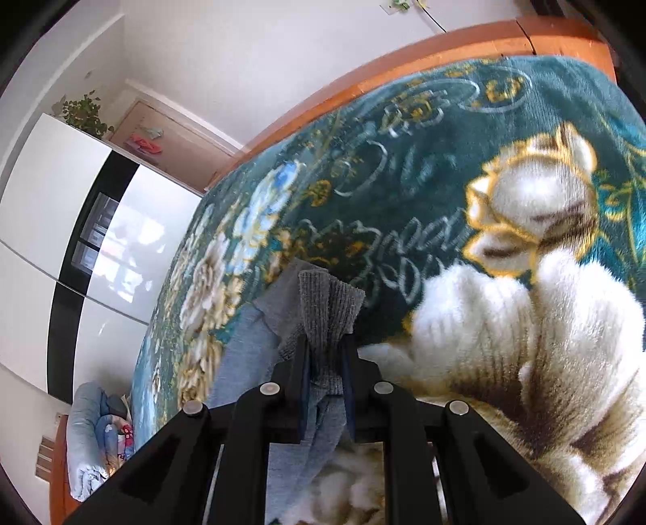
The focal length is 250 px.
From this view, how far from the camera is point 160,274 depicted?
1.507 meters

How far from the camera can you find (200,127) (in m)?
2.520

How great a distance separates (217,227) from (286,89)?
176.5cm

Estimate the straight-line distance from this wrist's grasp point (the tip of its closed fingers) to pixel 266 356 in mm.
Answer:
69

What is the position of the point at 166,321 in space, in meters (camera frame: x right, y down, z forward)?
(-0.538, 0.154, 0.732)

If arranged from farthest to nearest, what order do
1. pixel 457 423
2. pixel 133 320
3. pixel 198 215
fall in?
1. pixel 133 320
2. pixel 198 215
3. pixel 457 423

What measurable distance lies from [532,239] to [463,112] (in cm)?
12.3

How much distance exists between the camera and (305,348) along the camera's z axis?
105mm

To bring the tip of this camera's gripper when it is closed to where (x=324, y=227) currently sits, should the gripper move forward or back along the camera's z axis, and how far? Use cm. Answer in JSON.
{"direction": "forward", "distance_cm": 8.6}

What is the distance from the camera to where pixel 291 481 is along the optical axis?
4.43 inches

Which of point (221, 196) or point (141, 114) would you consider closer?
point (221, 196)

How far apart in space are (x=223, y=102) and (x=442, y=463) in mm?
2924

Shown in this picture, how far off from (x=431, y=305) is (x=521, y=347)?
52 mm

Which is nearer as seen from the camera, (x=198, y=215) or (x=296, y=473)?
(x=296, y=473)

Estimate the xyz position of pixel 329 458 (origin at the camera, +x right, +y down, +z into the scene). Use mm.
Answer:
(5, 109, 121)

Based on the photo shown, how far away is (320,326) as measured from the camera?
0.119 m

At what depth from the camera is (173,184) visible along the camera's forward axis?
1.459m

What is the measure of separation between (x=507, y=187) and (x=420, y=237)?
6.2 cm

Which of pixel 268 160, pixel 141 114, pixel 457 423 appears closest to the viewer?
pixel 457 423

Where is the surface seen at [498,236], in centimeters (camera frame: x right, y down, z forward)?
(8.9, -2.0, 10.1)

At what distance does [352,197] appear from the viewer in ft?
0.659

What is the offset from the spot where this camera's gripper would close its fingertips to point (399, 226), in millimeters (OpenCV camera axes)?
(49, -69, 22)

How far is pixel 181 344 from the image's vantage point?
1.570 feet

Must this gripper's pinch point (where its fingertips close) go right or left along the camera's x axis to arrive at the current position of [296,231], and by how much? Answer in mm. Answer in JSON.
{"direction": "left", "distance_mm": 27}

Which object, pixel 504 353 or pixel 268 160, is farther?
pixel 268 160

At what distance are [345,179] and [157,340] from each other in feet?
3.137

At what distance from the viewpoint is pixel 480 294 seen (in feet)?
0.328
